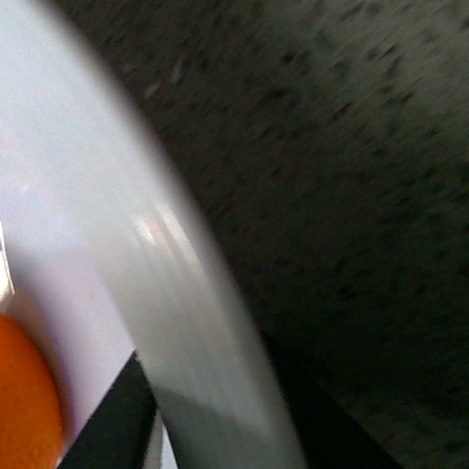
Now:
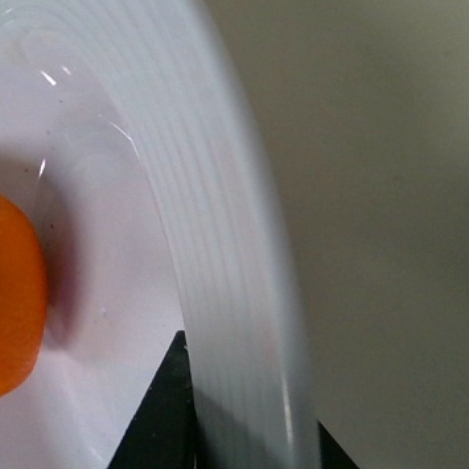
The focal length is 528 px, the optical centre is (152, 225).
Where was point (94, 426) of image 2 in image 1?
out of view
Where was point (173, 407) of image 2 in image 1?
on the gripper
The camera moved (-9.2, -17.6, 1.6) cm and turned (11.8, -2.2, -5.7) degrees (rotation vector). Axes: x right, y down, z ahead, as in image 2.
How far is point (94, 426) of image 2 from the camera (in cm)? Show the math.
Match in image 1: out of view, so can't triangulate
Depth by eye ≈ 17.5 cm
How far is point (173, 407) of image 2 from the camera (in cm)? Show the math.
Match in image 1: it moves with the camera, so can't triangulate
Depth by eye ≈ 7.7 cm
